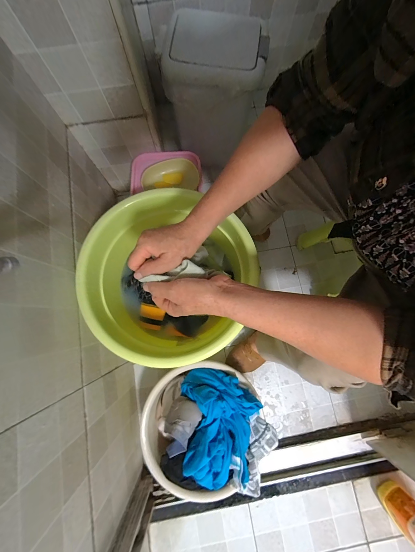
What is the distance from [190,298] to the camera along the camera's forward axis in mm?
272

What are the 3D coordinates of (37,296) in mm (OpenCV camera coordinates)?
(-271, 33, 350)

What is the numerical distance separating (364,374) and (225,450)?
428 mm

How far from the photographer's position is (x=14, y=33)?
14.53 inches

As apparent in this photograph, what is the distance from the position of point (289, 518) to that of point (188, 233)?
839mm

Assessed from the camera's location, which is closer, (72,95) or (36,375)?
(36,375)

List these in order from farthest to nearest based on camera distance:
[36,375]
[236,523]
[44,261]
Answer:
[236,523] → [44,261] → [36,375]

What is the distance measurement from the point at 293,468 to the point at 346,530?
21.3cm

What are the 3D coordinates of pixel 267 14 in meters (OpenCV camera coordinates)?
(0.184, -0.803, 0.673)

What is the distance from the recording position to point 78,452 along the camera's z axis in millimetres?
380

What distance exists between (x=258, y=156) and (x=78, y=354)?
0.47 m

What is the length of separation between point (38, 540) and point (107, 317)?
30.4 cm

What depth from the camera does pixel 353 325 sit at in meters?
0.24

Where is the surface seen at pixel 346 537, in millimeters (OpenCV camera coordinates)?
(386, 726, 609)

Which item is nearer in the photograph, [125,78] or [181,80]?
[125,78]

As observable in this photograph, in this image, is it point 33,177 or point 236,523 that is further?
point 236,523

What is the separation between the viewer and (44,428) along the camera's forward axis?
0.32m

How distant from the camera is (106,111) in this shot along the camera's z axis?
519 millimetres

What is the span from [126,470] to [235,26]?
1118 millimetres

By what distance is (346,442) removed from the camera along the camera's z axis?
63.8 cm

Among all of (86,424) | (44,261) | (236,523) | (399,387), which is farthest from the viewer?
(236,523)

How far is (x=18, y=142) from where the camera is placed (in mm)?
370

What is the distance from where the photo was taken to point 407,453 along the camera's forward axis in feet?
1.82
